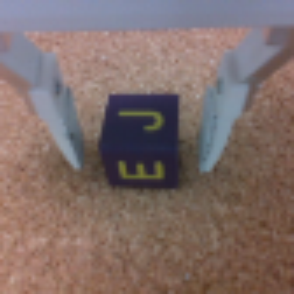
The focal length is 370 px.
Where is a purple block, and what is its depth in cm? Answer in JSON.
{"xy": [138, 141], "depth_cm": 17.0}
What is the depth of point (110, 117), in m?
0.18
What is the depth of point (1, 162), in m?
0.21
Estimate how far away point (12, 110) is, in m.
0.24
